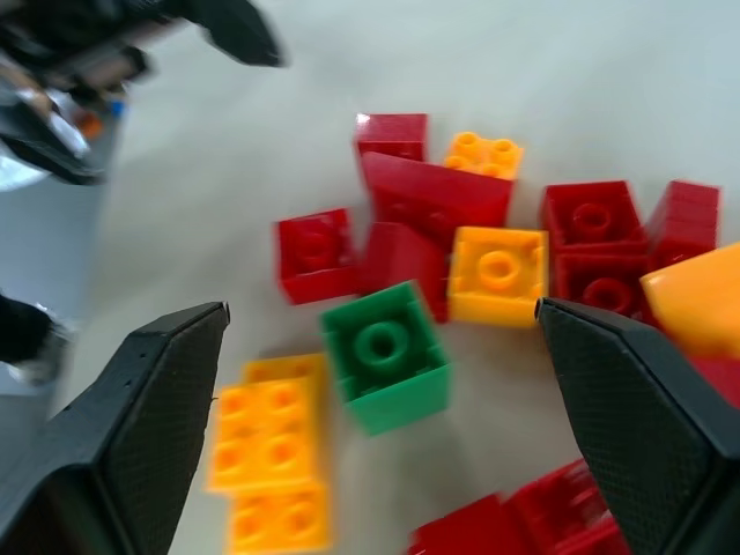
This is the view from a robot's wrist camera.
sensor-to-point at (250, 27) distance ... 16.5 cm
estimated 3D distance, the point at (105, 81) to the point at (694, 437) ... 22.9 cm
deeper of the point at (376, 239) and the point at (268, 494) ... the point at (376, 239)
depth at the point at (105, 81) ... 19.3 cm
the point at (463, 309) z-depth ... 15.6 cm
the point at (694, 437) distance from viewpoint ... 5.8 cm
